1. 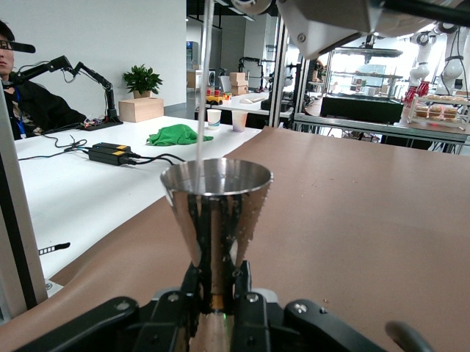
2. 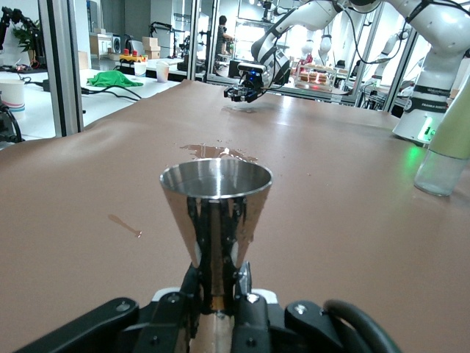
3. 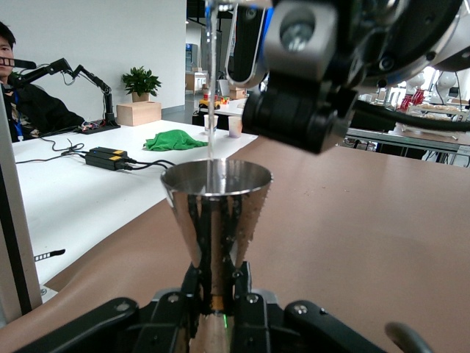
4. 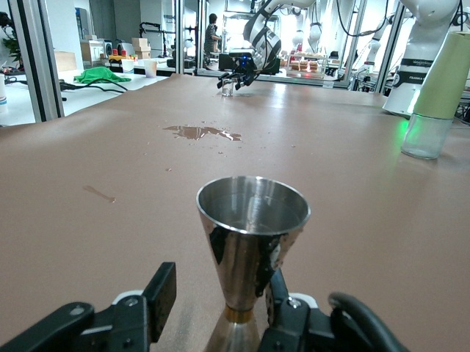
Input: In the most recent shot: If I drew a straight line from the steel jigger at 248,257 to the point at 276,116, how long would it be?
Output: 77.3 cm
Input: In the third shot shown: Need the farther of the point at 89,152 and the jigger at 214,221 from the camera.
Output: the point at 89,152
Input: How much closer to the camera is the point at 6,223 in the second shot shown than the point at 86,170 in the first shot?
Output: 42.5 cm
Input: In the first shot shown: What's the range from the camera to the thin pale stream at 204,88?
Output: 21.9 cm
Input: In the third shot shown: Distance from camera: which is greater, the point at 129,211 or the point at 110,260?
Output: the point at 129,211
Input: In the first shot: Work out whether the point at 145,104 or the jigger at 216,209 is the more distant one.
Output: the point at 145,104
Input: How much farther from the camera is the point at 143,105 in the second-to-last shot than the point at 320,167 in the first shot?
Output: 53.4 cm
